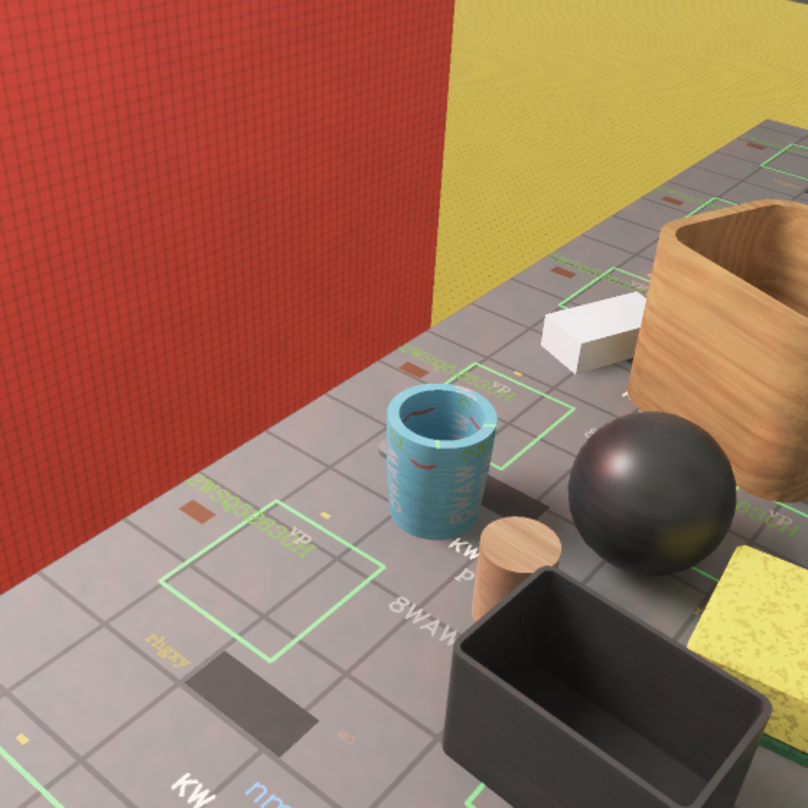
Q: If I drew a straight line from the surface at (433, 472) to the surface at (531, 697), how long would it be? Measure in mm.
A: 95 millimeters
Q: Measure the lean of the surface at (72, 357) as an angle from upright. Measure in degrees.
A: 0 degrees
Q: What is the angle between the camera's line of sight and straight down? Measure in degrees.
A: 55 degrees
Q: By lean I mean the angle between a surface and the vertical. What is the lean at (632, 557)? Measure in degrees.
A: 15 degrees
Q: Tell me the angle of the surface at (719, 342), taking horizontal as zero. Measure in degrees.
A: 90 degrees
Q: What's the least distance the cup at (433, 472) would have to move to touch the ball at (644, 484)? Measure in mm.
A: 33 millimeters
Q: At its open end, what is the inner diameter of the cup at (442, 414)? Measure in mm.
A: 36 millimeters
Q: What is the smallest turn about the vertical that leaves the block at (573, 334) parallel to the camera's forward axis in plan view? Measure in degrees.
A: 59 degrees
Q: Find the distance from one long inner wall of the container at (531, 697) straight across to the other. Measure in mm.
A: 50 millimeters
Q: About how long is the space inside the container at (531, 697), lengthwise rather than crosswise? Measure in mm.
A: 82 millimeters
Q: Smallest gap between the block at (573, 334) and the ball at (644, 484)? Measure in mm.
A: 104 millimeters
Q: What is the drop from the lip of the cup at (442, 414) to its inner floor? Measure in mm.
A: 46 millimeters
